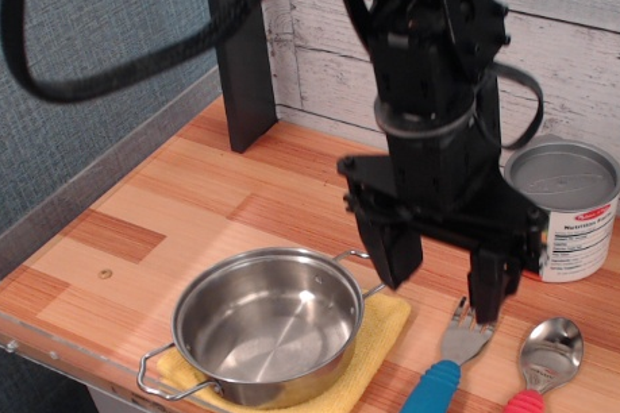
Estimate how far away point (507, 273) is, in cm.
35.4
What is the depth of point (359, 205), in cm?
37.5
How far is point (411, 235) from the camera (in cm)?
40.1
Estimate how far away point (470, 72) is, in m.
0.298
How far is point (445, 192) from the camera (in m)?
0.335
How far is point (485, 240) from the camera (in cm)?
35.4
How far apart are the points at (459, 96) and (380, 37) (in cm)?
4.0
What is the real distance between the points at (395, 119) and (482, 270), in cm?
7.8
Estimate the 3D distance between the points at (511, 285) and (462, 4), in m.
0.148
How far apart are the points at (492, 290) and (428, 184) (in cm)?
5.7
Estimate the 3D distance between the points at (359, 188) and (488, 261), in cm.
7.6
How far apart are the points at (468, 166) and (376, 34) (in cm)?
7.2
